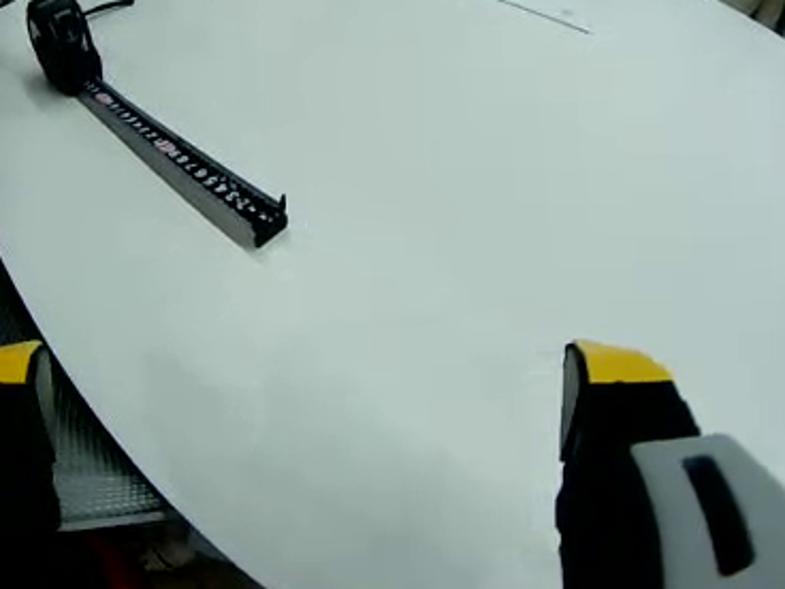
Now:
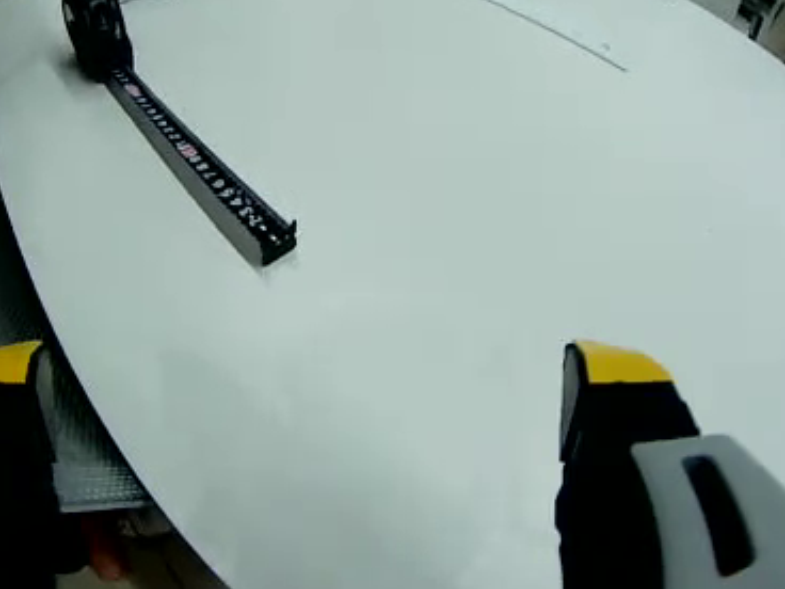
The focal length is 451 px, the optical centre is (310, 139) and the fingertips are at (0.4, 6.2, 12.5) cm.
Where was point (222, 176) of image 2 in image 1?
[204, 165]
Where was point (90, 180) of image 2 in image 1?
[69, 186]
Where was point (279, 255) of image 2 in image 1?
[272, 234]
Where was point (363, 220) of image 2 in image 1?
[352, 194]
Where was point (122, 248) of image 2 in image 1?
[108, 248]
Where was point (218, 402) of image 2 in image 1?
[225, 391]
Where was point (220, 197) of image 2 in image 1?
[204, 185]
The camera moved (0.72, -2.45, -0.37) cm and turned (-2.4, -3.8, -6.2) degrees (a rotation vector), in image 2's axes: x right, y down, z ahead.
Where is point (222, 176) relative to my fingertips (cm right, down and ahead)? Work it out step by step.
Match in image 1: (204, 165)
Lens distortion: small
Corrected for the turn = (204, 165) rotated by (2.4, 3.8, 6.2) degrees = (234, 136)
Shift in y = 136 - 176 = -40 px
Pixels from centre = 136 - 139 = -3 px
Depth = (focal length * move down - pixels from centre * move ahead) / shift = (451 * (-2.45) - (-3) * (-0.37)) / (-40) = (-1104.95 - 1.11) / (-40) = -1106.06 / (-40) = 27.7 cm
Right of the camera = (x - centre x) * depth / focal length = (222 - 310) * 27.7 / 451 = -5.4 cm
Down from the camera = (y - centre y) * depth / focal length = (176 - 139) * 27.7 / 451 = 2.3 cm
From the fingertips = (right, down, depth) - fingertips = (-5.4, 2.3, 27.7) - (0.4, 6.2, 12.5) = (-5.8, -3.9, 15.2) cm
Between the fingers? no
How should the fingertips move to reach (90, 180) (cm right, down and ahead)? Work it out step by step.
Match in image 1: (69, 186)
Lens distortion: noticeable, but triangulation still works here
Corrected for the turn = (69, 186) rotated by (2.4, 3.8, 6.2) degrees = (104, 142)
Shift in y = 142 - 180 = -38 px
Pixels from centre = 142 - 139 = 3 px
Depth = (focal length * move down - pixels from centre * move ahead) / shift = (451 * (-2.45) - 3 * (-0.37)) / (-38) = (-1104.95 - (-1.11)) / (-38) = -1103.84 / (-38) = 29.0 cm
Right of the camera ≈ -15.5 cm
Down from the camera ≈ 2.9 cm
From the fingertips = (right, down, depth) - fingertips = (-15.5, 2.9, 29.0) - (0.4, 6.2, 12.5) = (-15.9, -3.3, 16.5) cm
Between the fingers? no
